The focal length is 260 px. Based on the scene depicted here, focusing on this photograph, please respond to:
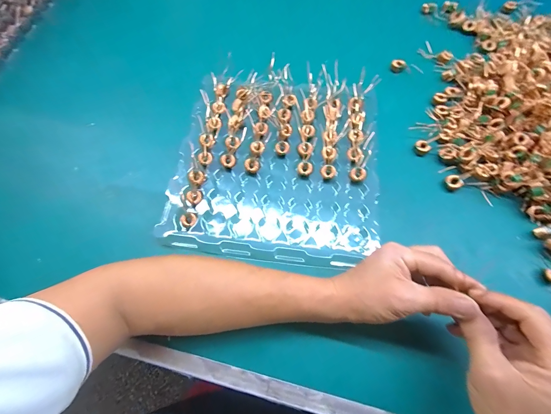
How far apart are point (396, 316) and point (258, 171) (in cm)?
24.8

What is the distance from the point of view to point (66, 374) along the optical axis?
18.9 cm

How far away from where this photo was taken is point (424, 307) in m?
0.23

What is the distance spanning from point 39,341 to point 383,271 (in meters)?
0.28

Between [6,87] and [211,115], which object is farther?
[6,87]

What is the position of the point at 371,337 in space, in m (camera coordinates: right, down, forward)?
(0.109, 0.148, 0.289)

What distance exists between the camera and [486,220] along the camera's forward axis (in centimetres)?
34.5

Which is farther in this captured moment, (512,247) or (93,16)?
(93,16)

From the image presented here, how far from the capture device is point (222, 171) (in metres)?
0.38

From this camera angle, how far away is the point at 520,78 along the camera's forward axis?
0.38 metres

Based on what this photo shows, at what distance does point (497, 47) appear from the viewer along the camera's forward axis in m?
0.44

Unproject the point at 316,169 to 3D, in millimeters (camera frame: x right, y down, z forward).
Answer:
(59, -54, 364)

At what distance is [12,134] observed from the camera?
1.607 feet

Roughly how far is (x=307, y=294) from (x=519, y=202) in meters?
0.32

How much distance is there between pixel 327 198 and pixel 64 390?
1.056 ft

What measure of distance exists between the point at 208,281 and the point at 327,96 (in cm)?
32.6

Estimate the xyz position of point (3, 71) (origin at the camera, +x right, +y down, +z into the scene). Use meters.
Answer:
(-0.509, -0.254, 0.479)

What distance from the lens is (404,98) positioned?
41.6 cm

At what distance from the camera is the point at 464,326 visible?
23.0 cm

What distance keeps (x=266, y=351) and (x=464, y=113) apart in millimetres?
438

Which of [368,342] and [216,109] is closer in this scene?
[368,342]

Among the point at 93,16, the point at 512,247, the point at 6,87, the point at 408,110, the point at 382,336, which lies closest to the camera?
the point at 382,336

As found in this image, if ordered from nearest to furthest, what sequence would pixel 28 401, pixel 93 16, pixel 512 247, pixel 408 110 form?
pixel 28 401, pixel 512 247, pixel 408 110, pixel 93 16
